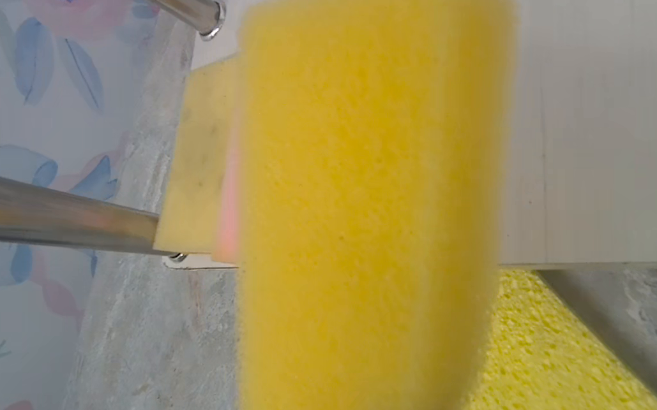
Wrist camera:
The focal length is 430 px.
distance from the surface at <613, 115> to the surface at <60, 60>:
59.9 cm
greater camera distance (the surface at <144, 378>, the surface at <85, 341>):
the surface at <85, 341>
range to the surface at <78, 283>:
58.9 cm
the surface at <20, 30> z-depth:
53.4 cm
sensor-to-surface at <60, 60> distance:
56.2 cm
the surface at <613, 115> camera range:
14.5 cm
